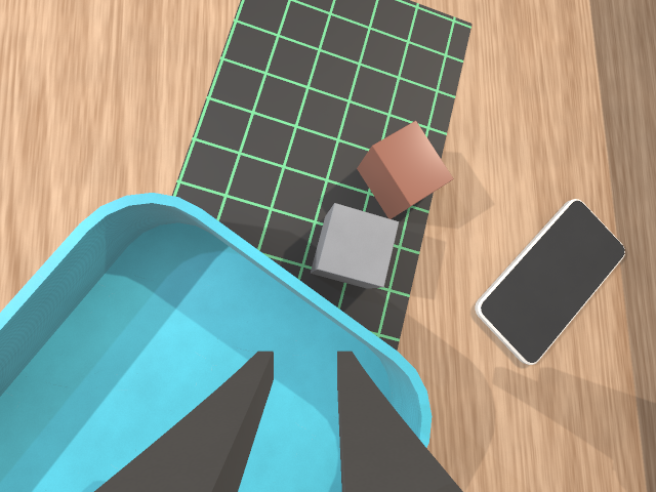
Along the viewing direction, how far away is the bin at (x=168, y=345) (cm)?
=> Somewhere near 29.7 centimetres.
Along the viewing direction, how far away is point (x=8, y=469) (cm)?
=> Somewhere near 27.1 centimetres.
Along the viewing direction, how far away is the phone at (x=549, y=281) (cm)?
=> Somewhere near 34.9 centimetres.
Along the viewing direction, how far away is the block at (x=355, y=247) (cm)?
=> Somewhere near 28.0 centimetres.
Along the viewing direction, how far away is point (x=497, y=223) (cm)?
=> Somewhere near 35.8 centimetres.
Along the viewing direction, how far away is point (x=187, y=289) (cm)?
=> Somewhere near 30.5 centimetres.
